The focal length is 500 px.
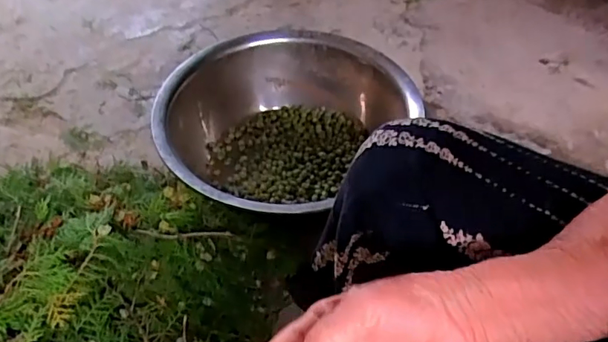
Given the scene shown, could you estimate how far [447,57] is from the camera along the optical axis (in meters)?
1.147

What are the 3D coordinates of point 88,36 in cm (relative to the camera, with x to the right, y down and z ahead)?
(-52.9, -33.0, 122.3)

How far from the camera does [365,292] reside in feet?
0.897

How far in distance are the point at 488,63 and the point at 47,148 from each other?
38.11 inches

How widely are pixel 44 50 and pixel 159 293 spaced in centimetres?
77.5

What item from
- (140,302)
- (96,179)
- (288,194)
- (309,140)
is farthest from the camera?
(309,140)

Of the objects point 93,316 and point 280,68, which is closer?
point 93,316

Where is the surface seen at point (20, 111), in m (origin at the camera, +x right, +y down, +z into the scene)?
(-0.604, -0.126, 1.063)

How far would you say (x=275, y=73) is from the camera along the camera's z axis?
39.93 inches

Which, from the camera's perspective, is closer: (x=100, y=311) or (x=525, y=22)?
(x=100, y=311)

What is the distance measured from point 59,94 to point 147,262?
1.865 ft

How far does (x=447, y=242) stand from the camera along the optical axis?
1.166 ft

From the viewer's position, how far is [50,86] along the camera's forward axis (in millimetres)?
1109

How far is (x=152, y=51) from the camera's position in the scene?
1.170 m

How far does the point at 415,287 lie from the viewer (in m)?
0.281

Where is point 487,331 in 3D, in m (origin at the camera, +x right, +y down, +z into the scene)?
(0.104, 0.091, 0.283)

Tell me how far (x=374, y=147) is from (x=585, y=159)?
74.5cm

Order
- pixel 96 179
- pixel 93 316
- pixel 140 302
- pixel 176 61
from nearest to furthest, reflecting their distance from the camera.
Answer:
pixel 93 316, pixel 140 302, pixel 96 179, pixel 176 61

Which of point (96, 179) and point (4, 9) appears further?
point (4, 9)

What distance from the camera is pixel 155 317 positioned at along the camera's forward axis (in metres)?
0.692

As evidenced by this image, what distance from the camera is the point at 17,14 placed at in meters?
1.292

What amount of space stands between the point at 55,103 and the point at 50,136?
95mm

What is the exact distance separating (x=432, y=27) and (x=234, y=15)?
499 mm
